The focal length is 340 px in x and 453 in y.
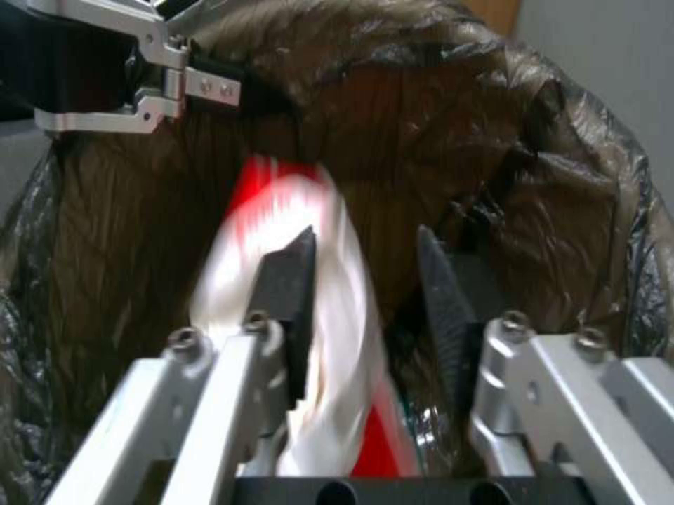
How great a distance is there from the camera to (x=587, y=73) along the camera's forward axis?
677 mm

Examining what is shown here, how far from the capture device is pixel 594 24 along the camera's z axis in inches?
25.47

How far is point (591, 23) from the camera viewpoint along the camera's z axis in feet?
2.130

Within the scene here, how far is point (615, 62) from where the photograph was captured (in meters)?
0.635
